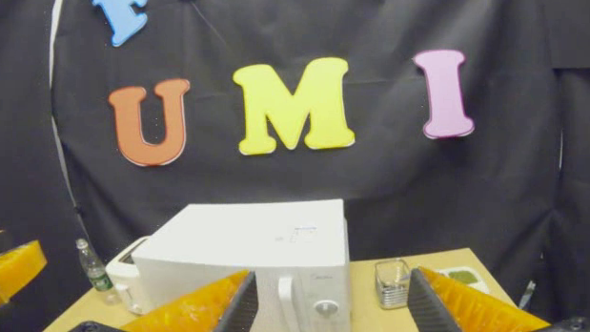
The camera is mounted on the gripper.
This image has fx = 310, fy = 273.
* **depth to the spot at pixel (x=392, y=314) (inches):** 23
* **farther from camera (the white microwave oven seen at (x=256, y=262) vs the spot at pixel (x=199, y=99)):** spot at pixel (x=199, y=99)
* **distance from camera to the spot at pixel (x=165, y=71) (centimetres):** 91
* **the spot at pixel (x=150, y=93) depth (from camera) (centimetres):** 93
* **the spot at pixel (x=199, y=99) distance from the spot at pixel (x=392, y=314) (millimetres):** 875
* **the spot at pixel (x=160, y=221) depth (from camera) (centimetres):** 101
